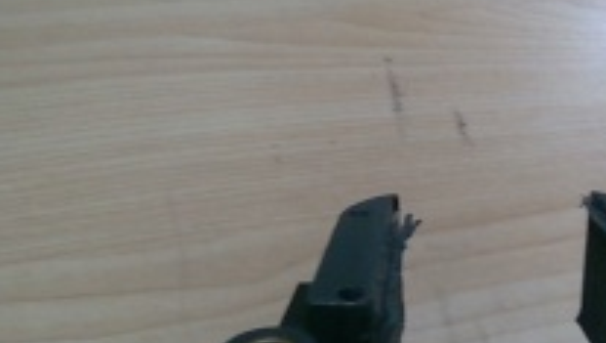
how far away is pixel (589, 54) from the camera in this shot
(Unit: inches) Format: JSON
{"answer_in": 9.3}
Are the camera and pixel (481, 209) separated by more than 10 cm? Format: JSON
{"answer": true}
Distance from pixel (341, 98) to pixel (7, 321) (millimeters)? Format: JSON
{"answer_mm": 122}
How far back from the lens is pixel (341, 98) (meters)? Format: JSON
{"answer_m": 0.231}
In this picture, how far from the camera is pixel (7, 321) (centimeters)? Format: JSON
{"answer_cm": 18.7}
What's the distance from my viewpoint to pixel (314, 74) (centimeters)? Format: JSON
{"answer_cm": 24.1}
